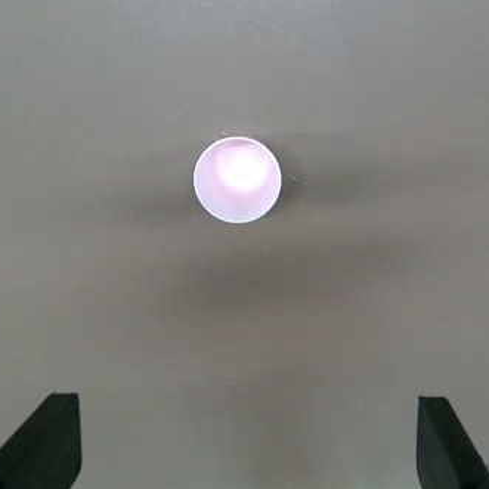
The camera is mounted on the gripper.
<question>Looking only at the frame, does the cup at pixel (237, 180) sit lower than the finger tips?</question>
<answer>no</answer>
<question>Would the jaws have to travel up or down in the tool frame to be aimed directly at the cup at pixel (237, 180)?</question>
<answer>up</answer>
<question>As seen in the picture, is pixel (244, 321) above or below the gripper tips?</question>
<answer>above</answer>
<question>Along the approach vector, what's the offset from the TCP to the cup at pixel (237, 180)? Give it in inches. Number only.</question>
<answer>14.9</answer>
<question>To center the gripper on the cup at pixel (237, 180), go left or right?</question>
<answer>left</answer>
